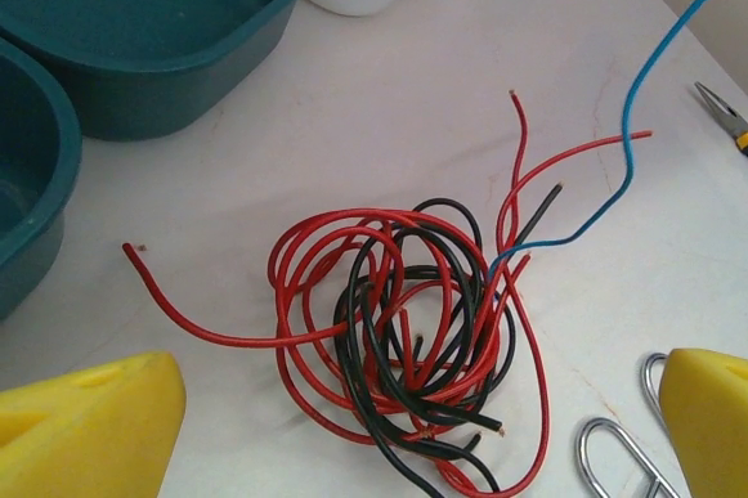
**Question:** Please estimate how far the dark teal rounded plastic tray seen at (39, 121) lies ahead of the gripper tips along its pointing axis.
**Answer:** 9.3 centimetres.

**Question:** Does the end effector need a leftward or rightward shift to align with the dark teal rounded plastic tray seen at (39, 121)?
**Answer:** The dark teal rounded plastic tray seen at (39, 121)? left.

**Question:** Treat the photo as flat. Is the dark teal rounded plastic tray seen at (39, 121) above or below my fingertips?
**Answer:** In the photo, the dark teal rounded plastic tray seen at (39, 121) is above the fingertips.

